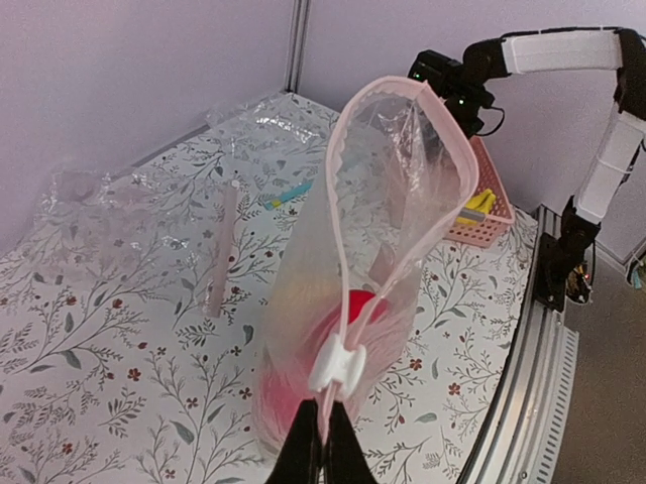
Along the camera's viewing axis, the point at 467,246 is 57.2 centimeters out.
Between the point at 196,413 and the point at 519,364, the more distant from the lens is the point at 519,364.
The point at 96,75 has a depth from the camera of 43.4 centimeters.
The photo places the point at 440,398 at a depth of 38.2 centimeters.
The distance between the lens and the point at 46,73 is 35.6 centimeters.
